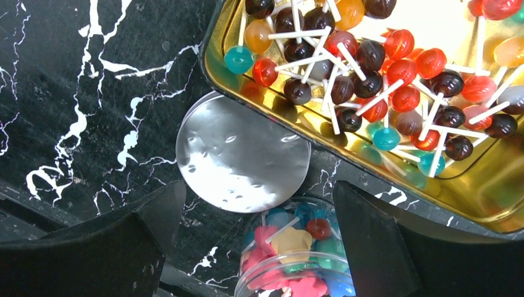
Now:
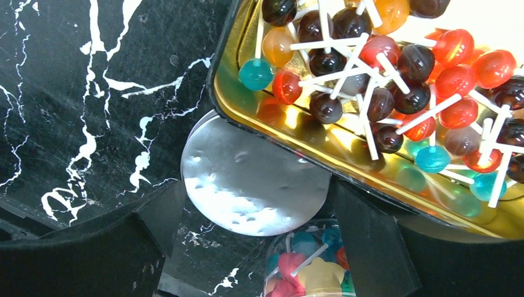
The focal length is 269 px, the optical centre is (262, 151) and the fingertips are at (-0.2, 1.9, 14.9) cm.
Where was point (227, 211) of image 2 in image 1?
[218, 190]
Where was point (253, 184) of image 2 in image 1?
[241, 162]
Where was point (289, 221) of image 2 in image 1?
[273, 198]
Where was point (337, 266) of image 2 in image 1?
[306, 233]
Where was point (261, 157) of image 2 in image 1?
[249, 137]
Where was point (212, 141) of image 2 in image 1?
[206, 122]
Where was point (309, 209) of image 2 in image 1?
[291, 186]
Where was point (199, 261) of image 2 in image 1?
[180, 240]
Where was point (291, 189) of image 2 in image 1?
[276, 167]
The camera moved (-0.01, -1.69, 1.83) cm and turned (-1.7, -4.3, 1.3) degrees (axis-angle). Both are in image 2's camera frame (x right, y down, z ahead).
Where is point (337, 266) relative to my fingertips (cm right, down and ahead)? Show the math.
In image 1: (306, 233)
Lens distortion: small
With the camera's turn undone = (306, 233) rotated by (1.7, 4.3, -1.3) degrees = (328, 224)
Shift in y = 224 - 266 = -42 px
Pixels from centre = 224 - 151 = 73 px
Depth = (focal length * move down - pixels from centre * move ahead) / shift = (269 * (-1.69) - 73 * 1.83) / (-42) = (-454.61 - 133.59) / (-42) = -588.2 / (-42) = 14.0 cm
Right of the camera = (x - centre x) * depth / focal length = (337 - 262) * 14.0 / 269 = 3.9 cm
Down from the camera = (y - centre y) * depth / focal length = (266 - 151) * 14.0 / 269 = 6.0 cm
Offset = (right, down, depth) - fingertips = (3.9, 6.0, 14.0) - (-0.2, 1.9, 14.9) = (4.1, 4.1, -0.9) cm
Between the fingers? no
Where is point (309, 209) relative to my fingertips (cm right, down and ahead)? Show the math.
In image 1: (291, 186)
Lens distortion: small
With the camera's turn undone = (291, 186) rotated by (1.7, 4.3, -1.3) degrees = (312, 177)
Shift in y = 177 - 209 = -32 px
Pixels from centre = 177 - 151 = 26 px
Depth = (focal length * move down - pixels from centre * move ahead) / shift = (269 * (-1.69) - 26 * 1.83) / (-32) = (-454.61 - 47.58) / (-32) = -502.19 / (-32) = 15.7 cm
Right of the camera = (x - centre x) * depth / focal length = (309 - 262) * 15.7 / 269 = 2.7 cm
Down from the camera = (y - centre y) * depth / focal length = (209 - 151) * 15.7 / 269 = 3.4 cm
Offset = (right, down, depth) - fingertips = (2.7, 3.4, 15.7) - (-0.2, 1.9, 14.9) = (2.9, 1.5, 0.8) cm
Between the fingers? maybe
